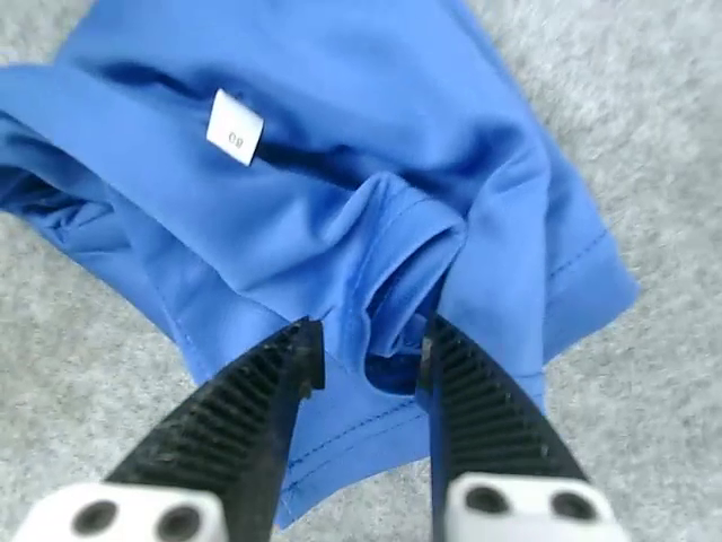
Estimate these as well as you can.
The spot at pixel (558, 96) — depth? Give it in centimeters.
Maybe 15.8 centimeters.
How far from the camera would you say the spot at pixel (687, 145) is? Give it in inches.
Somewhere near 6.5 inches.
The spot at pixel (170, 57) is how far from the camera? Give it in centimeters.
Looks like 12.4 centimeters.
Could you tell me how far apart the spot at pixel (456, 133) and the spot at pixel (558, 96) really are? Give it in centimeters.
About 4.9 centimeters, straight-line.
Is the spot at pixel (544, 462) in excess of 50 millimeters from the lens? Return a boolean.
true
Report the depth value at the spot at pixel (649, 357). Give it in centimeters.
Depth: 19.1 centimeters.
